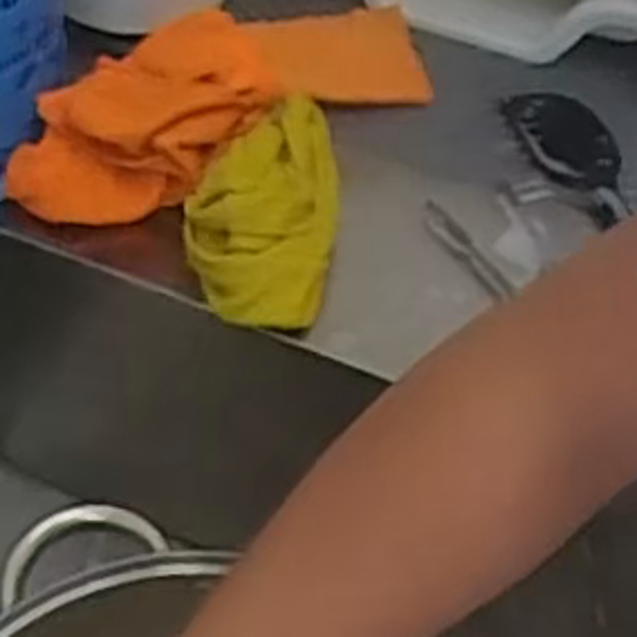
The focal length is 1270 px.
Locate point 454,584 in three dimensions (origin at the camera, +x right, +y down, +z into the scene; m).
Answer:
(0.040, 0.078, 0.384)

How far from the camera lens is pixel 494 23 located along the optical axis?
77.6cm

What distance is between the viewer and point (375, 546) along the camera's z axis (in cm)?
37.6

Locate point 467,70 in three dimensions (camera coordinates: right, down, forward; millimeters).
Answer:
(90, -149, 758)

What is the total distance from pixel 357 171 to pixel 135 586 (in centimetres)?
24.1

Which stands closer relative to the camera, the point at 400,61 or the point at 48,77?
the point at 48,77

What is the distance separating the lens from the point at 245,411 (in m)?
0.676

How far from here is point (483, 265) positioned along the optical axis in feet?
2.140

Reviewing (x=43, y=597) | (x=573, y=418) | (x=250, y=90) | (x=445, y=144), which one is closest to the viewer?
(x=573, y=418)

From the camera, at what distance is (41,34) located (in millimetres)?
604

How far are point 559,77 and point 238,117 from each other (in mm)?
224

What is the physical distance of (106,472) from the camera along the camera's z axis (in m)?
0.776

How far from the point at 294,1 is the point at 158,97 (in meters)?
0.224

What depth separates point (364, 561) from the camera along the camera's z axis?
378 millimetres

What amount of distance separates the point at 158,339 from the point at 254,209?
0.147 m

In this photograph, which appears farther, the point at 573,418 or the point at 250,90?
the point at 250,90

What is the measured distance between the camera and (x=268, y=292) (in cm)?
58.5

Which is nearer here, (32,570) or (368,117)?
(32,570)

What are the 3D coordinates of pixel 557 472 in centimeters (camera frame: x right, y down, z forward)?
(6.8, 4.3, 36.8)

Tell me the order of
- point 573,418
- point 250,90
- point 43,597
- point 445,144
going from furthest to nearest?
point 445,144
point 250,90
point 43,597
point 573,418

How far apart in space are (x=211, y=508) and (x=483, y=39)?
0.326 m

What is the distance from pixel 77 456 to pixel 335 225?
239 mm

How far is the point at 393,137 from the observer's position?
0.713m
